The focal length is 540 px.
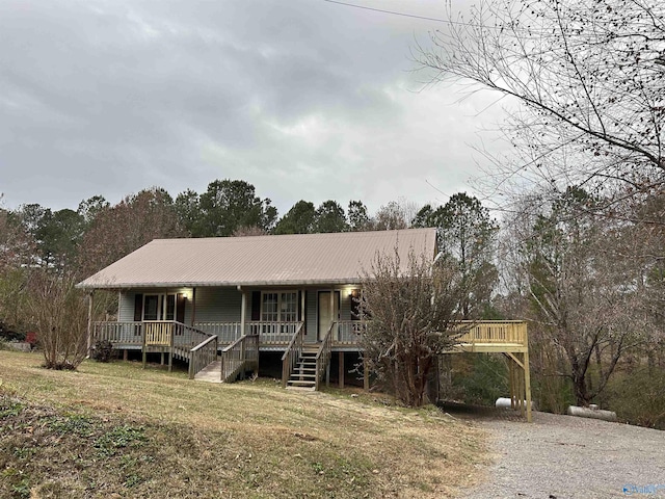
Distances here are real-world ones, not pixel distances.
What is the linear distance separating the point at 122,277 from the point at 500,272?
1752 cm

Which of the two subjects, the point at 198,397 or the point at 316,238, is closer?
the point at 198,397

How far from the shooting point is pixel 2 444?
5.07m

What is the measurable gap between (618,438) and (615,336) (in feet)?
18.5

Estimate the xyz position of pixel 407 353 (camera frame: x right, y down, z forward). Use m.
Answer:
(1.97, 2.73, 14.15)

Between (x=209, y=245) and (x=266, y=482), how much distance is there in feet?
62.3

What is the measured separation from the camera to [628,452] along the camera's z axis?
10.7m

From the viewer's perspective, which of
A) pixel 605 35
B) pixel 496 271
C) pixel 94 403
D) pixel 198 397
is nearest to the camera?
pixel 605 35

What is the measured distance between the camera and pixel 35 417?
573 centimetres

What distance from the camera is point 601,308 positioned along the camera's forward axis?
1523 centimetres

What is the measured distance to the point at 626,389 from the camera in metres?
20.4

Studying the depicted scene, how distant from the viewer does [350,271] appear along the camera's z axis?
18422mm

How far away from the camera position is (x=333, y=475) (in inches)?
248

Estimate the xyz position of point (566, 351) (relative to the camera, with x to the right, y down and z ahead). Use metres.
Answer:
(9.35, 4.09, 21.64)

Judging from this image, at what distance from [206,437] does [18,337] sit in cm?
2161

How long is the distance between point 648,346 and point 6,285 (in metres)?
26.2

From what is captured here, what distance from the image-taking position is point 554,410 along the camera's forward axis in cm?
2214

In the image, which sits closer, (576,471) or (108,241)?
(576,471)

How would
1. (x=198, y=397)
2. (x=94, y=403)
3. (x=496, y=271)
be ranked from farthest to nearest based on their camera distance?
(x=496, y=271) → (x=198, y=397) → (x=94, y=403)

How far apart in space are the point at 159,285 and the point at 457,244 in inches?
652

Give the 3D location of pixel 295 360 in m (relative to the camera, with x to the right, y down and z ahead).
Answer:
(-1.14, 3.42, 16.75)

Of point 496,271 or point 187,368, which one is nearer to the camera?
point 187,368

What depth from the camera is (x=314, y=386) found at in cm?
1548
